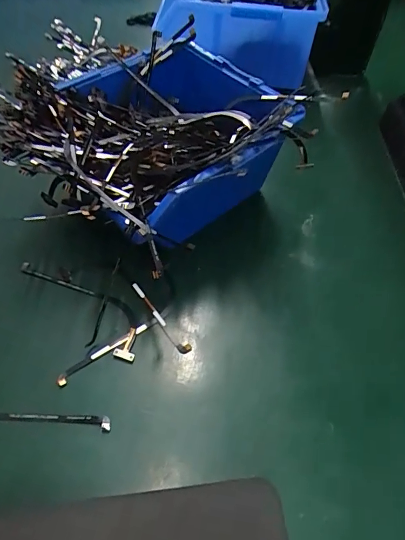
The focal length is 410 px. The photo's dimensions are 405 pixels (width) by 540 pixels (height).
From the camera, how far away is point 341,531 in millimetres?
172

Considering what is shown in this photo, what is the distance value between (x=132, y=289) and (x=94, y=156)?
7.4 cm

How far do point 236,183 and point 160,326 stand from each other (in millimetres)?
88

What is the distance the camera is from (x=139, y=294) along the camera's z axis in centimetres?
23.2

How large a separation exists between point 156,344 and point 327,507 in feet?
0.35

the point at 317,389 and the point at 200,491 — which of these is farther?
the point at 317,389

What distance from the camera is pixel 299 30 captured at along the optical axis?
311 mm

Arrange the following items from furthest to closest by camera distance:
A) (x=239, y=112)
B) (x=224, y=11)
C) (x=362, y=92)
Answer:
(x=362, y=92) → (x=224, y=11) → (x=239, y=112)

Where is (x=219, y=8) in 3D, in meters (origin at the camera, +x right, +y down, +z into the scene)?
(0.012, -0.180, 0.286)

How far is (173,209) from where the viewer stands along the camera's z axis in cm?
19.8

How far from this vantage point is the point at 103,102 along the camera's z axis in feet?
0.81

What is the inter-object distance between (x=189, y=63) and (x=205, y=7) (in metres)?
0.07

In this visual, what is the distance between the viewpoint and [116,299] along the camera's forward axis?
0.23 metres

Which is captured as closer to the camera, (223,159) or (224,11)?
(223,159)

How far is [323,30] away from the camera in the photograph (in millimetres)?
312

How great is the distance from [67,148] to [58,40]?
0.776 ft

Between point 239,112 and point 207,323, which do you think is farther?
point 239,112

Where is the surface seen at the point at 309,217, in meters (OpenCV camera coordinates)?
(0.069, -0.034, 0.268)

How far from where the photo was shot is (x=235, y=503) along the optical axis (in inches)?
6.12

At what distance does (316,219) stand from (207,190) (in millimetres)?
93

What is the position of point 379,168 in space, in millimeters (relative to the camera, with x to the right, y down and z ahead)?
(126, -72, 295)

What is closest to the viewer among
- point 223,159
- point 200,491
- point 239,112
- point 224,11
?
point 200,491

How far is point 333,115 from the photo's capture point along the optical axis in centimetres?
36.2
